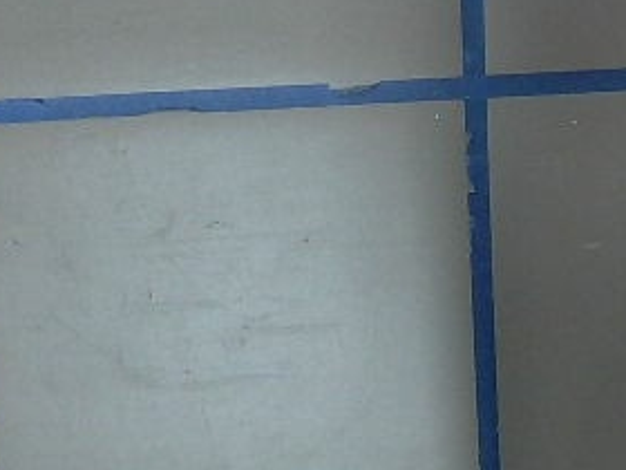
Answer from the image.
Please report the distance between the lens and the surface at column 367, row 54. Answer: 45.6cm.
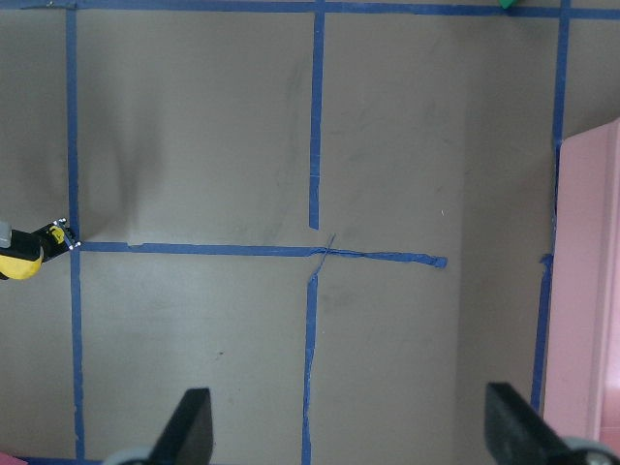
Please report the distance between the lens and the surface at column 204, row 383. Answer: 47.2cm.
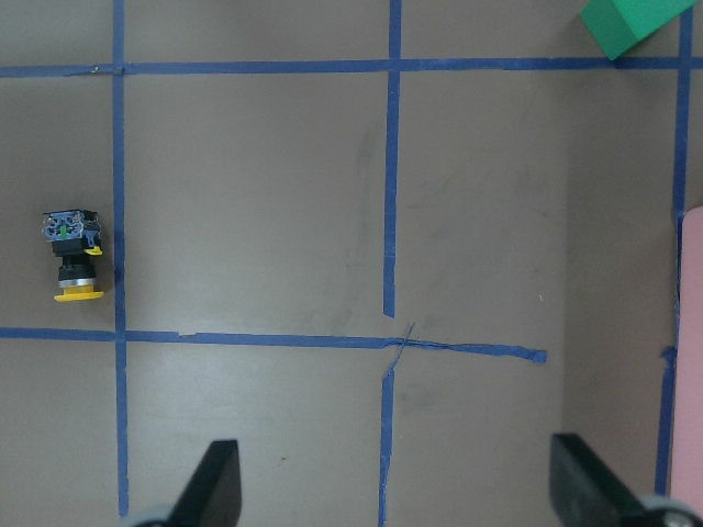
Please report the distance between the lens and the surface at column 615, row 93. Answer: 41.5cm.
